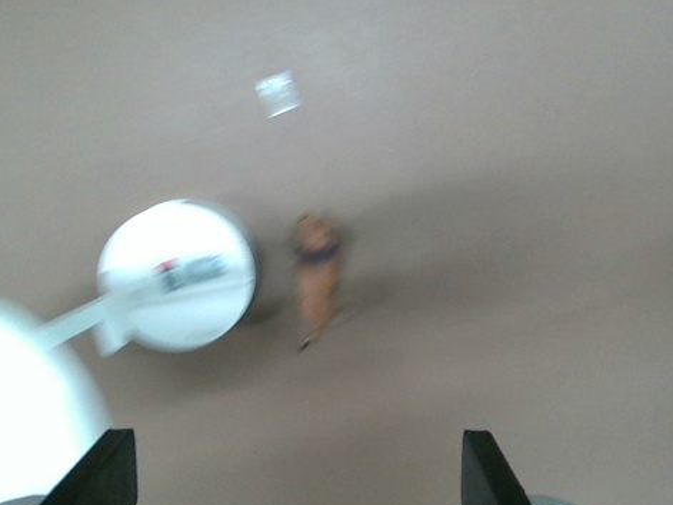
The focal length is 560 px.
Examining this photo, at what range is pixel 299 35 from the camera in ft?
1.43

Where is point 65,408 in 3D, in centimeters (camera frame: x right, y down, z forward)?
(-10.5, 6.0, 21.5)

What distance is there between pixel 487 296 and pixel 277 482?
0.26m

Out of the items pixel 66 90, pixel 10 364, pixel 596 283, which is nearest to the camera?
pixel 10 364

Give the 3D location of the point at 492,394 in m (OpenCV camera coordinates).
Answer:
(0.141, 0.128, 0.506)

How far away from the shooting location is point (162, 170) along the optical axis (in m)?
0.45

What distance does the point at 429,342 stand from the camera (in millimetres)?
494

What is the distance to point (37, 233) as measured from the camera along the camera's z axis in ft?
1.51

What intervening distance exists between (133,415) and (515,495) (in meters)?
0.45

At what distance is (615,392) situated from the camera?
510mm

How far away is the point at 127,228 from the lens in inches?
16.96

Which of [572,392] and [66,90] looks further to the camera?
[572,392]

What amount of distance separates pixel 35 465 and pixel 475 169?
0.37 metres

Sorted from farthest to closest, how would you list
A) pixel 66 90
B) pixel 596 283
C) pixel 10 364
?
pixel 596 283
pixel 66 90
pixel 10 364

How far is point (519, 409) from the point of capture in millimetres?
510

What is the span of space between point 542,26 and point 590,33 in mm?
41

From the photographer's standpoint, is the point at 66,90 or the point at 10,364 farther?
the point at 66,90

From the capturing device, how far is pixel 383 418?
19.98 inches

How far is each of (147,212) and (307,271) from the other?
0.438 ft

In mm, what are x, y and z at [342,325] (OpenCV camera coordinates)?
(5, 63, 488)

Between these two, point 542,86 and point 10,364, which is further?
point 542,86

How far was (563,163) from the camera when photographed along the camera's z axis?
0.46 metres

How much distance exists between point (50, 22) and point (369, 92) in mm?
257
